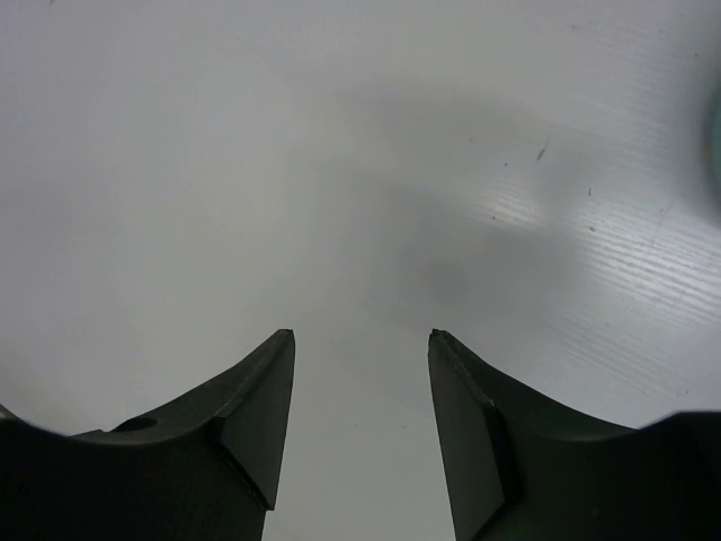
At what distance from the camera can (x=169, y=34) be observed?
0.371m

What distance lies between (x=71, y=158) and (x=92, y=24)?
126 mm

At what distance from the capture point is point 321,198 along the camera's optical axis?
340 millimetres

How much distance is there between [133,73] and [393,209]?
0.273 metres

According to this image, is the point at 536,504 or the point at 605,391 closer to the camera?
the point at 536,504

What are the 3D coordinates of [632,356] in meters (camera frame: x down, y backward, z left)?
(0.050, -0.275, -0.165)

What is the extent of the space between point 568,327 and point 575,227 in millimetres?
65

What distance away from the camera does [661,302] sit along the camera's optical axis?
10.43 inches

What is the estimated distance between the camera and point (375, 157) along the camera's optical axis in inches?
12.55

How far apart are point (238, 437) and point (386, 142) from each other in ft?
0.872

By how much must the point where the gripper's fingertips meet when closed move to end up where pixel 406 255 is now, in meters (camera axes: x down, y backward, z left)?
(-0.037, -0.172, -0.030)

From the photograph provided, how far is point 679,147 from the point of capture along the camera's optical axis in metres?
0.251

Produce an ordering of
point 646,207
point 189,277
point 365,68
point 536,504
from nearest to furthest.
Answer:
point 536,504
point 646,207
point 365,68
point 189,277

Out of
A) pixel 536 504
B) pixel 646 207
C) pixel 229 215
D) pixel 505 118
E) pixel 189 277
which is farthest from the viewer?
pixel 189 277

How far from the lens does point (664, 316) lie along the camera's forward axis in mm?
265

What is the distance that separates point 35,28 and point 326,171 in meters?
0.347

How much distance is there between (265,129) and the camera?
349mm

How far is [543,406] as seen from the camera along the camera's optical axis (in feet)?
0.271

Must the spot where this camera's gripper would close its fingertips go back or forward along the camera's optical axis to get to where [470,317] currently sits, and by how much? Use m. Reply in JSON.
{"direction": "forward", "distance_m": 0.161}

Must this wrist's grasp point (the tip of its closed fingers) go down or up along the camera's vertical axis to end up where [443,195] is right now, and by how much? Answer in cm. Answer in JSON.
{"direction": "up", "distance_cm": 7.7}

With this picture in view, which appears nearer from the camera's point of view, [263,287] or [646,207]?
[646,207]

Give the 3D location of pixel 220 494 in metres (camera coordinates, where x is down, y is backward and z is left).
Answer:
(0.036, -0.073, 0.025)

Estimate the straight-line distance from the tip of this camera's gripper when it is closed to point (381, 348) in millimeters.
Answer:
193

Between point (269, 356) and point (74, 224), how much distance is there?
0.437m

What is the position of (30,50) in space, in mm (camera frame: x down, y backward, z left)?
(-224, -435, 335)

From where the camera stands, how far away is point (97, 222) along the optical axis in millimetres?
434

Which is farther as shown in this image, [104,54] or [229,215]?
[104,54]
